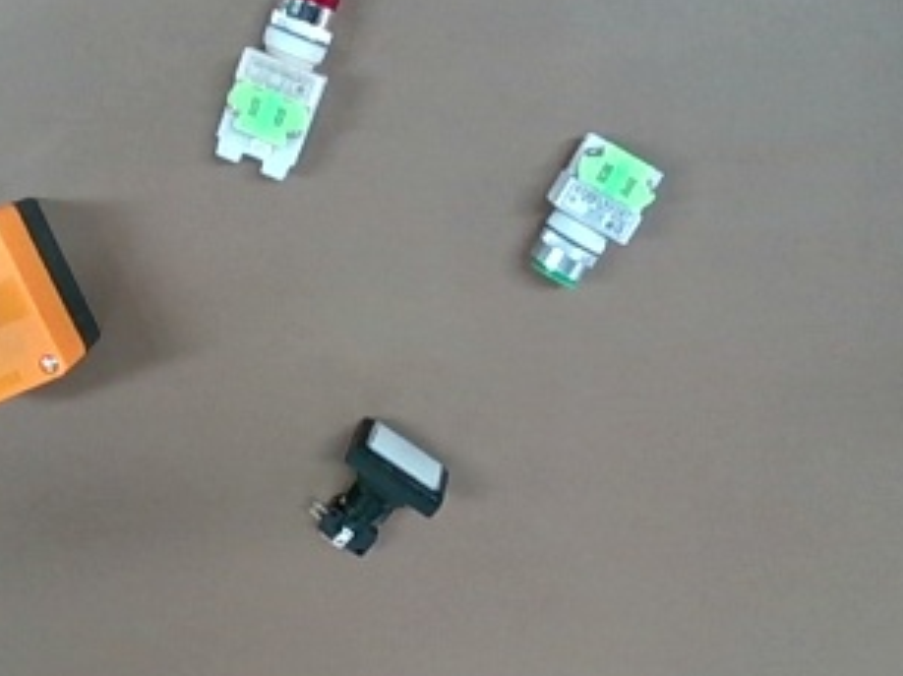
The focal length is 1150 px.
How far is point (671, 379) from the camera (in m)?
0.549
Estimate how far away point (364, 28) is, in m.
0.510
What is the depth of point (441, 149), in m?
0.524
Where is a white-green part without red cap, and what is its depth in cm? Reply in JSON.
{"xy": [600, 196], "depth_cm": 50.1}
